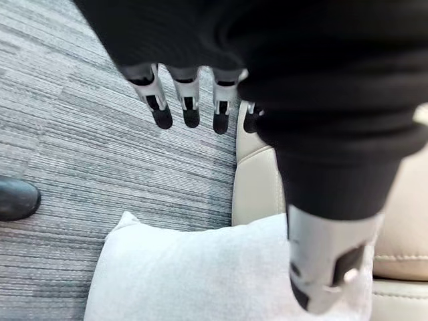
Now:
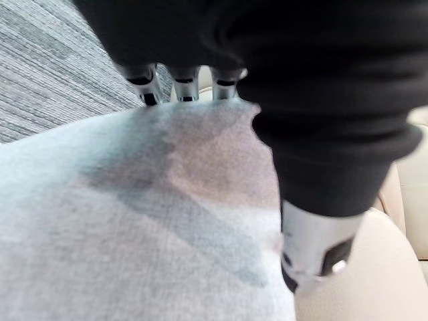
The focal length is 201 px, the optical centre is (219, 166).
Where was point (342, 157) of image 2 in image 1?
on the gripper
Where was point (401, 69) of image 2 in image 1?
on the gripper
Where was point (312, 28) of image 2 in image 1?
on the gripper
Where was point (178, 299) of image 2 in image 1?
out of view
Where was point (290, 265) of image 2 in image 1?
on the gripper
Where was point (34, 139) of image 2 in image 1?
[185, 251]
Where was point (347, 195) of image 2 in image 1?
on the gripper
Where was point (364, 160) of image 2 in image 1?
on the gripper
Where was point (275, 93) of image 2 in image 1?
on the gripper
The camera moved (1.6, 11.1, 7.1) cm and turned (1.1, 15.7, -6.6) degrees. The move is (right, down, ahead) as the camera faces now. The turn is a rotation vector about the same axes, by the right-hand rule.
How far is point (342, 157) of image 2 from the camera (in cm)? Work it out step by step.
In image 1: it moves with the camera, so can't triangulate
Estimated depth ≈ 4.5 cm
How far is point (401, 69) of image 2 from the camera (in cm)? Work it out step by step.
In image 1: it moves with the camera, so can't triangulate
Estimated depth ≈ 3.8 cm
